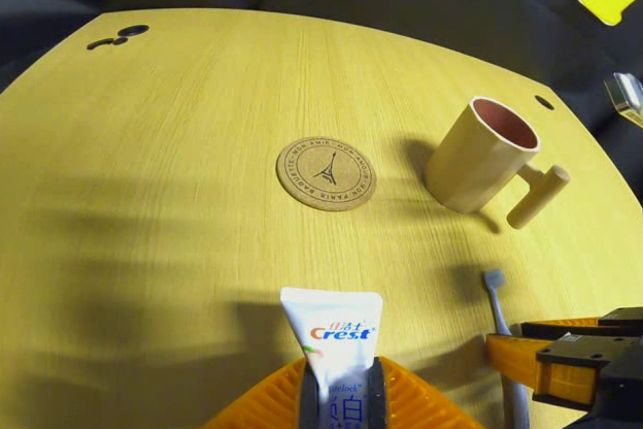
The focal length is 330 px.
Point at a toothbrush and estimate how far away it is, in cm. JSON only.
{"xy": [515, 393], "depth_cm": 19.9}
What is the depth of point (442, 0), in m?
0.483
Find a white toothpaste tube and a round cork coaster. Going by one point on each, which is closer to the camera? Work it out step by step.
White toothpaste tube: pixel (332, 316), depth ≈ 11.9 cm
Round cork coaster: pixel (323, 168), depth ≈ 28.7 cm
Compare the depths: 11.9 < 28.7
Closer: white toothpaste tube
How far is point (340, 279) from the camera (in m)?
0.231
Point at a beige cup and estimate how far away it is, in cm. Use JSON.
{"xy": [487, 147], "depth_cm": 24.1}
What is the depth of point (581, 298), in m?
0.290
